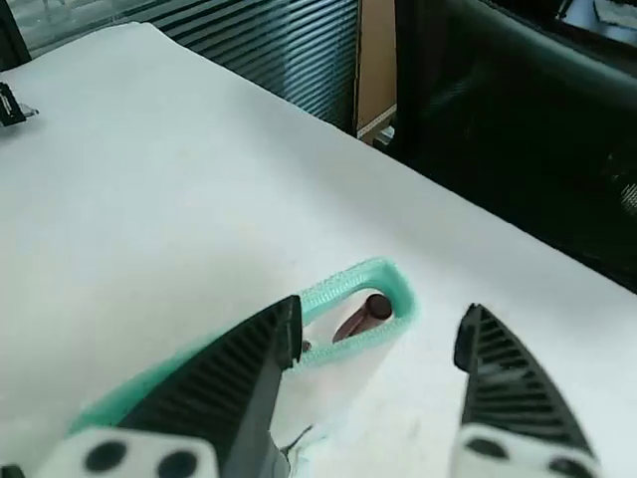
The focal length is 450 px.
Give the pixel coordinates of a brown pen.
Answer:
(373,310)

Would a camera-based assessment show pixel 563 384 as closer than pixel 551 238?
Yes

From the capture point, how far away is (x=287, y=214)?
1.502 feet

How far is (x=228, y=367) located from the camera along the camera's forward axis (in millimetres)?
101

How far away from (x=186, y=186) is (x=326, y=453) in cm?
29.1

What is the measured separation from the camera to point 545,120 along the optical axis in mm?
437

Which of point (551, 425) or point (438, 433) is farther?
point (438, 433)

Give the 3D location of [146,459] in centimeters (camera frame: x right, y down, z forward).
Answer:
(-2.9, 3.6, 7.3)

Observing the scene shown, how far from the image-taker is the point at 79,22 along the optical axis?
682mm

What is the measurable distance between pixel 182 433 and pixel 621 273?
0.58 metres

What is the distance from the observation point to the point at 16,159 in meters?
0.47

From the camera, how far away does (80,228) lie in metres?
0.42

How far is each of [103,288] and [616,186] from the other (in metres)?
0.49

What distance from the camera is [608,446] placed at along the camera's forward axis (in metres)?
0.35

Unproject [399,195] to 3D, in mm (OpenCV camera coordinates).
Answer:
(79, -48, 491)

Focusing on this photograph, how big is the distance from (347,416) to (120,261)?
9.38 inches

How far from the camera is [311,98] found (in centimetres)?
134.1
